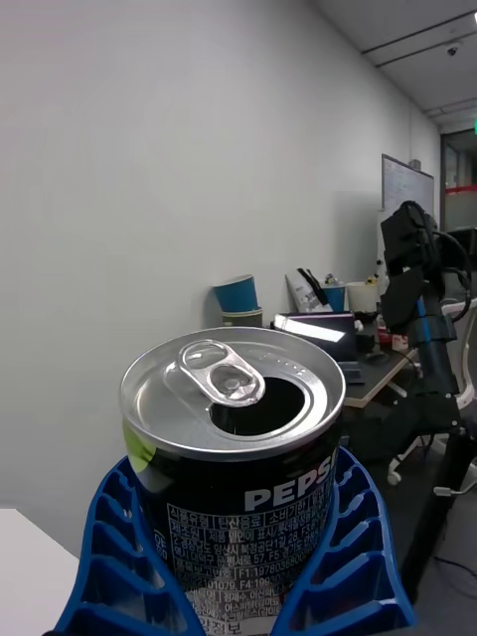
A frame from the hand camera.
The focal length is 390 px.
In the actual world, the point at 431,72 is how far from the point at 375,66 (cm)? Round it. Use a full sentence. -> In the real scene, the point at 431,72 and the point at 375,66 are separated by 80 cm, point to point.
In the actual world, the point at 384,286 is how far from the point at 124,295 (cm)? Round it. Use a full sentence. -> In the real scene, the point at 384,286 and the point at 124,295 are separated by 204 cm, point to point.
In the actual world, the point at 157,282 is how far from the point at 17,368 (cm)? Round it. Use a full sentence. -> In the real scene, the point at 157,282 and the point at 17,368 are separated by 63 cm, point to point.
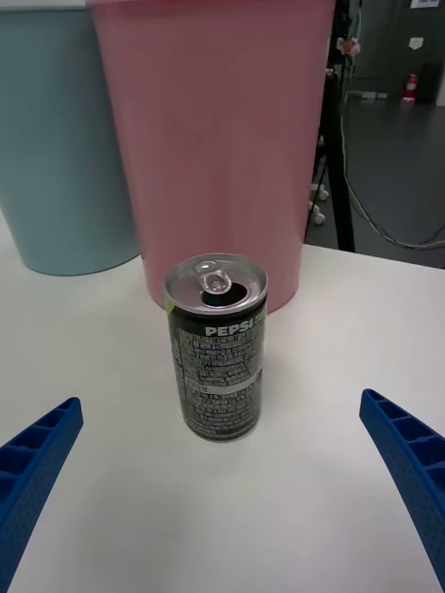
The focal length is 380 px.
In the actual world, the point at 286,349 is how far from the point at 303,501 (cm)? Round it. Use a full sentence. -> In the real scene, the point at 286,349 and the point at 303,501 are separated by 12 cm, point to point.
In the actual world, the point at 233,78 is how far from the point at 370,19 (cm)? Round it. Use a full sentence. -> In the real scene, the point at 233,78 and the point at 370,19 are separated by 662 cm, point to point.
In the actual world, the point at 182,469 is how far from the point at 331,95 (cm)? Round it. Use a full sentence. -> In the real scene, the point at 182,469 and the point at 331,95 are separated by 72 cm, point to point.
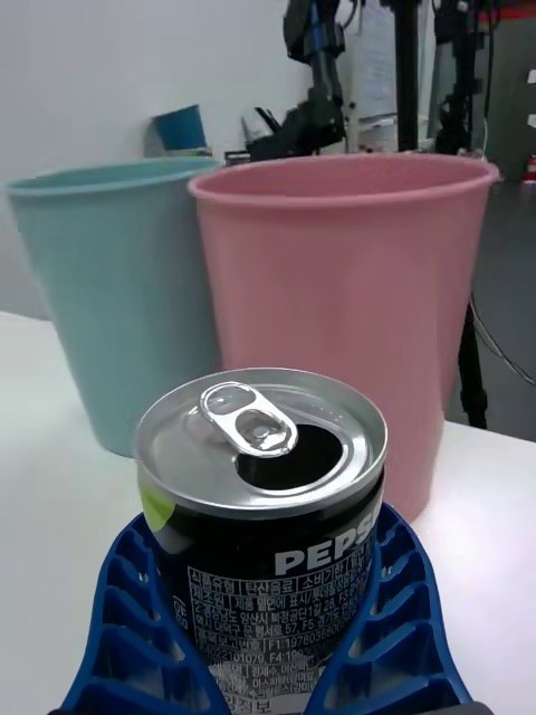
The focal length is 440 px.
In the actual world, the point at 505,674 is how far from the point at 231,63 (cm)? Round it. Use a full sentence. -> In the real scene, the point at 505,674 and the point at 231,63 are separated by 254 cm, point to point.
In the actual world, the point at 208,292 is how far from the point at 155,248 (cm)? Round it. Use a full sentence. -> In the real scene, the point at 208,292 and the point at 155,248 are separated by 5 cm, point to point.
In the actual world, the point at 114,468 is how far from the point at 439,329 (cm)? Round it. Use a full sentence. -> In the real scene, the point at 114,468 and the point at 439,329 are separated by 28 cm, point to point.
